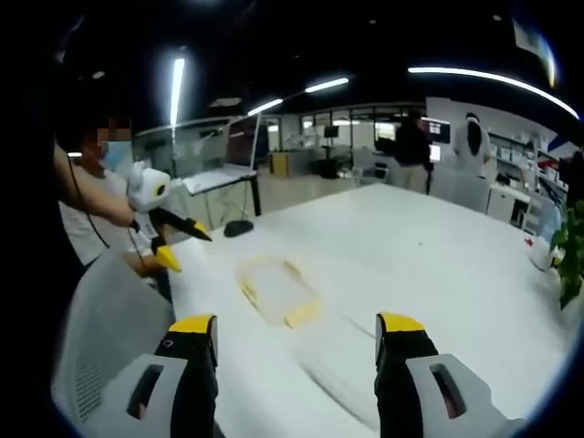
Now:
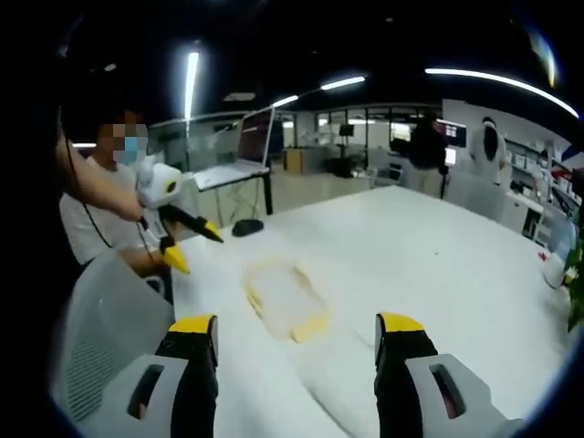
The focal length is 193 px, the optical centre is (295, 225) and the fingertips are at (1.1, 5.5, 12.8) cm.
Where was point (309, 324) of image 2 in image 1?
[302, 311]
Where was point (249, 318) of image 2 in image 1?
[244, 308]
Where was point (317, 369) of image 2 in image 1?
[312, 352]
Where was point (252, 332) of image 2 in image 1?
[248, 321]
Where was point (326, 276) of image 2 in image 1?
[316, 268]
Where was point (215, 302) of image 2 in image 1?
[211, 296]
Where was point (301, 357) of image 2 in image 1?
[296, 341]
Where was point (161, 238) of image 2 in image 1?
[153, 239]
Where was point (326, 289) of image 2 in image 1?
[317, 281]
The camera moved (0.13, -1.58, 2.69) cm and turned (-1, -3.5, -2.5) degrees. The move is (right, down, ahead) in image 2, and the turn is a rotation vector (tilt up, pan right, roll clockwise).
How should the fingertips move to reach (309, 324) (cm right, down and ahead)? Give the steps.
In image 1: (302, 311)
Lens distortion: too large to triangulate
Depth by eye ≈ 27.4 cm
Right of the camera ≈ 2.1 cm
Down from the camera ≈ 15.6 cm
Offset = (right, down, depth) - fingertips = (2.1, 15.6, 27.4) - (1.1, 5.5, 12.8) = (1.0, 10.1, 14.6) cm
Between the fingers? no
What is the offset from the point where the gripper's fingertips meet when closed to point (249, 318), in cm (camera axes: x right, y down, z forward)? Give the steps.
In image 1: (244, 308)
Lens distortion: too large to triangulate
Depth by eye ≈ 28.5 cm
Right of the camera ≈ -7.6 cm
Down from the camera ≈ 15.4 cm
Offset = (right, down, depth) - fingertips = (-7.6, 15.4, 28.5) - (1.1, 5.5, 12.8) = (-8.7, 9.9, 15.7) cm
Between the fingers? no
